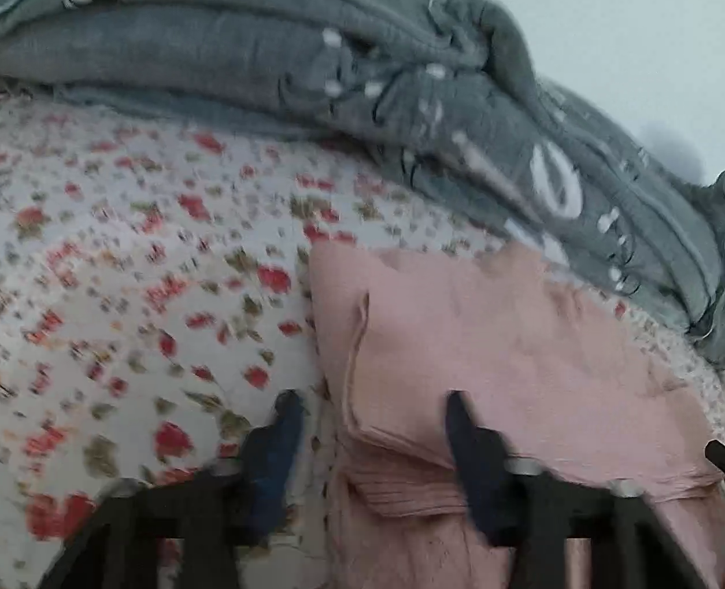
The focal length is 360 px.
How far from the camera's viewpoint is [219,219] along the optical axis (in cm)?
21.4

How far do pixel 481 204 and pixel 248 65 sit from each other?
10.44 inches

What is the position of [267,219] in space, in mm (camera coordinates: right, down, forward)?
(-64, -51, 231)

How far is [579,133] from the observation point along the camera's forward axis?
1.102 ft

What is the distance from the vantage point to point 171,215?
0.640ft

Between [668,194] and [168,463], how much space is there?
0.641 meters

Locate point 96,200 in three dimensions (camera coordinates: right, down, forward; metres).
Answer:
(-0.174, -0.063, 0.180)

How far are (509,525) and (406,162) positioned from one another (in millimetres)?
337

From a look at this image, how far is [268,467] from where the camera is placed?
0.075 m

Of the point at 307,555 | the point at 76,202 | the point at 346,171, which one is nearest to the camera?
the point at 307,555

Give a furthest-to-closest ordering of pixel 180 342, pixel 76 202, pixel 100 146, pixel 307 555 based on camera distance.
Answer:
pixel 100 146, pixel 76 202, pixel 180 342, pixel 307 555

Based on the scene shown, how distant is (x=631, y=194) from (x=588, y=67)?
0.382m

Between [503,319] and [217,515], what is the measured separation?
0.216 meters

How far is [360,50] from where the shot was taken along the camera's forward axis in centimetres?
27.5

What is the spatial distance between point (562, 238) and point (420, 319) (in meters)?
0.286

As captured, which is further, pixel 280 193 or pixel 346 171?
pixel 346 171

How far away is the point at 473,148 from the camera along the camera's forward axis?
0.303 m

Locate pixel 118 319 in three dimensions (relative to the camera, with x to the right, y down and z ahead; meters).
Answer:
(-0.109, 0.010, 0.132)

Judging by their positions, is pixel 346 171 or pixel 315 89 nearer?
pixel 315 89

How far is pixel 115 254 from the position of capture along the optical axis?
15.6 cm

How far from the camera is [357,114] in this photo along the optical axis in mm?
298

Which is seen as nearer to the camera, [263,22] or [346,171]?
[263,22]

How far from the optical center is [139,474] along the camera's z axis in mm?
93
